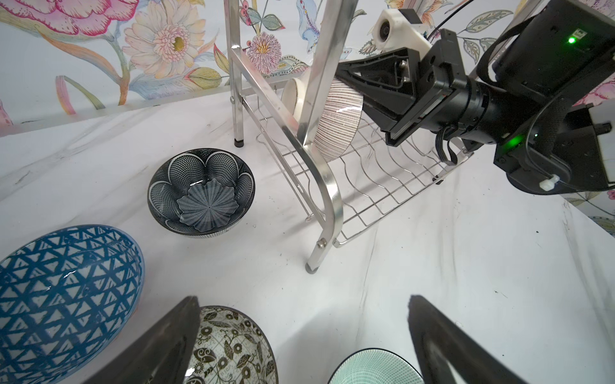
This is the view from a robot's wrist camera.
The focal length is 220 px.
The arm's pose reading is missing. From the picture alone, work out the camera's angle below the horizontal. 54 degrees
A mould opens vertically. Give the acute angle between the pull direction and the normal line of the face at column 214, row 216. 10 degrees
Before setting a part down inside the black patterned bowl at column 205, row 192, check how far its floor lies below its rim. 4.3 centimeters
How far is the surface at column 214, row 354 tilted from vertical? 69 degrees
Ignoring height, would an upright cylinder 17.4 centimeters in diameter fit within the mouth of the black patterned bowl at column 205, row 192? Nope
